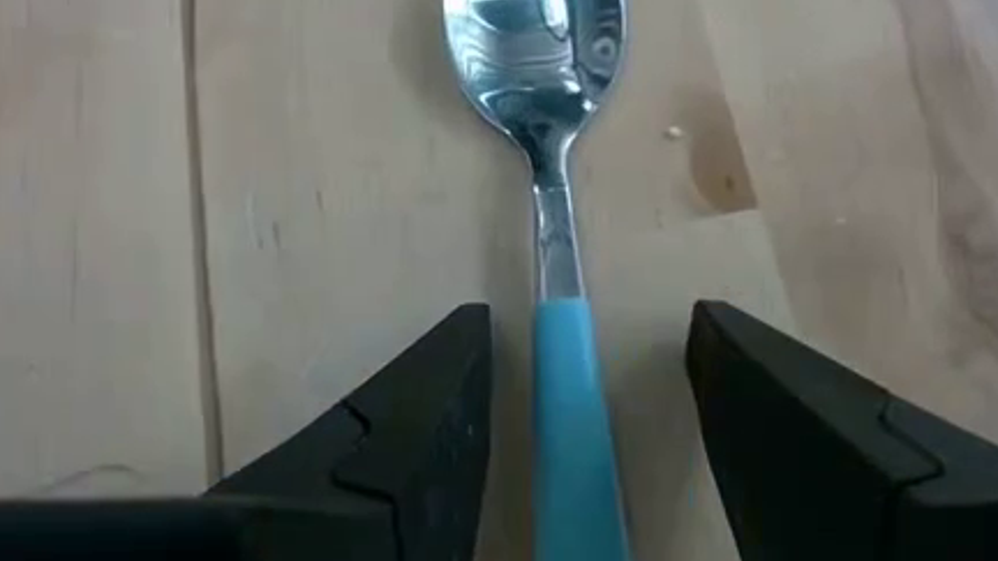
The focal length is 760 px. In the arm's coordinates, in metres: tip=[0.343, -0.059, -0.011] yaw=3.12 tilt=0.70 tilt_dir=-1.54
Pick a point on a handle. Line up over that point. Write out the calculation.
Handle: at (564, 453)
Going straight down, the gripper lands at: (612, 348)
Gap right in the picture ≈ -0.007 m
Gap up in the picture ≈ -0.015 m
Picture right, in the arm's axes = (cos(yaw), sin(yaw)) = (cos(3.12), sin(3.12)) = (-1.000, 0.022)
Picture up, in the arm's axes = (-sin(yaw), cos(yaw)) = (-0.022, -1.000)
Move = gap right · picture right + gap up · picture up = -0.007 · (-1.000, 0.022) + (-0.015) · (-0.022, -1.000) = (0.007, 0.015) m
New position = tip + move = (0.343, -0.059) + (0.007, 0.015) = (0.350, -0.044) m
Length of the move = √(0.007² + 0.015²) = 0.017 m
Lined up already (within 0.02 m)? 0.017 < 0.02, so yes
